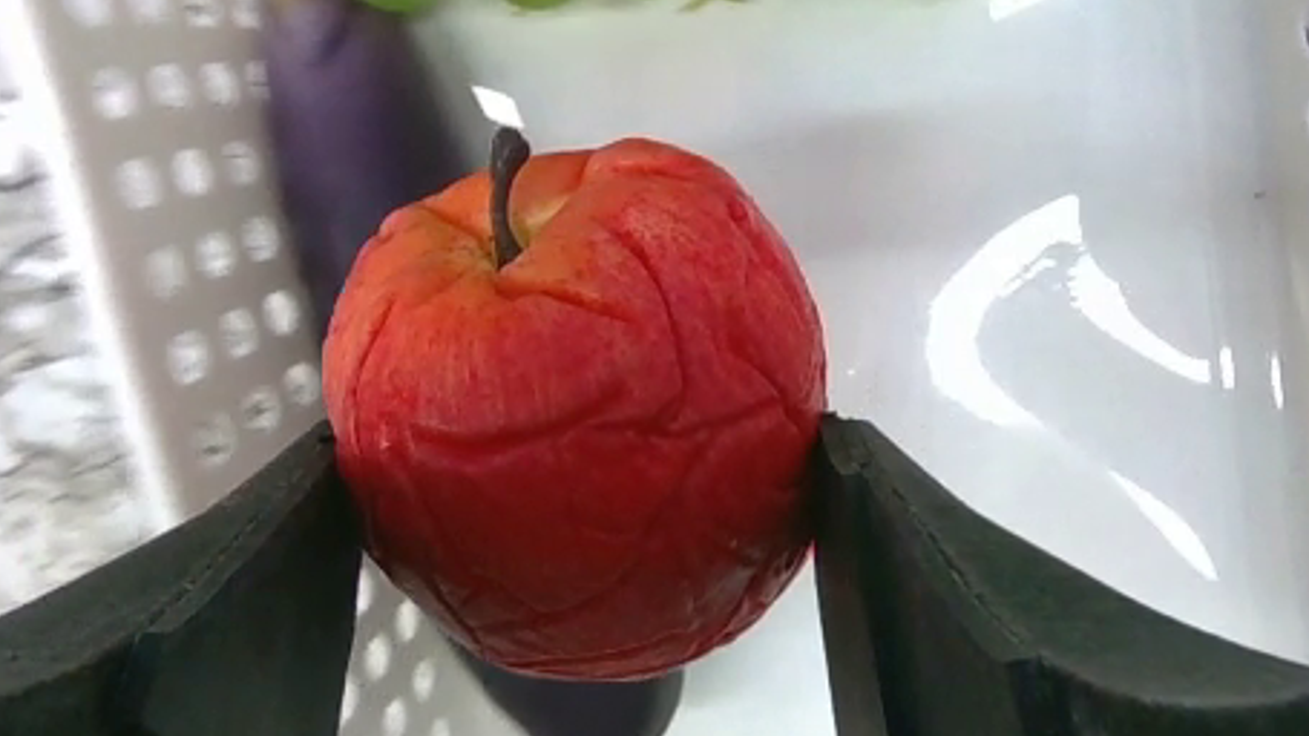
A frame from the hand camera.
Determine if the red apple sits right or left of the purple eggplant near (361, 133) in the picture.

right

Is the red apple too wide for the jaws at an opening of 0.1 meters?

nope

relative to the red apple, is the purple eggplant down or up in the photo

up

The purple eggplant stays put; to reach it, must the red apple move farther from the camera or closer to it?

farther

